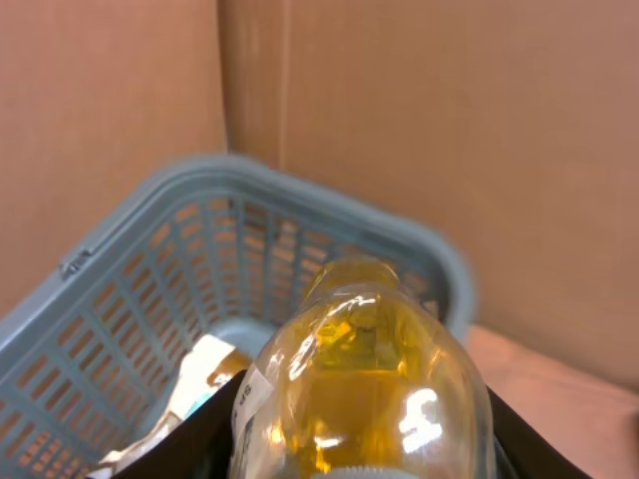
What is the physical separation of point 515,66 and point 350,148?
0.228 m

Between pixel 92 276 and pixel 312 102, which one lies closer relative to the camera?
pixel 92 276

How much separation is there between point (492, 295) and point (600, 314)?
0.141 m

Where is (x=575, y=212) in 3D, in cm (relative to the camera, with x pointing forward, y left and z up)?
(46.5, -28.9, 3.0)

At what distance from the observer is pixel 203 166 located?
0.433 m

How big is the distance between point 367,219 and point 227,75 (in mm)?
330

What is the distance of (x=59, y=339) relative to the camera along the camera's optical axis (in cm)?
35.0

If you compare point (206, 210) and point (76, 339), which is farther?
point (206, 210)

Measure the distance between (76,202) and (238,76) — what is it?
25.1 centimetres

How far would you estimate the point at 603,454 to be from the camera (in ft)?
1.790

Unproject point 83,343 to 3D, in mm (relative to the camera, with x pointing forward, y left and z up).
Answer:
(375, 195, -86)

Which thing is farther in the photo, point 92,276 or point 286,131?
point 286,131

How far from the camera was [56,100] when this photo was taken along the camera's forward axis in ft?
1.368

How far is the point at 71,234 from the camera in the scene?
49.0 cm

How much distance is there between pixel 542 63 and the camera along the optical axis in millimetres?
384

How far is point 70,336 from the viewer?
1.178 feet

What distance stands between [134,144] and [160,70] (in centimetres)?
9.1

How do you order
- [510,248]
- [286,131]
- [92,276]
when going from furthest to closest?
[286,131] → [510,248] → [92,276]

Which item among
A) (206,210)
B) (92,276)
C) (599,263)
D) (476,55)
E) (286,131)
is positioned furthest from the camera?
(286,131)

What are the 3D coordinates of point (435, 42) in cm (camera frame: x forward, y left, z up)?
(42.1, -11.6, 19.7)

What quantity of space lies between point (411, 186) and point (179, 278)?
11.87 inches

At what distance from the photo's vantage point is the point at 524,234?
518 millimetres

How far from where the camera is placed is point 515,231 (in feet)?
1.713
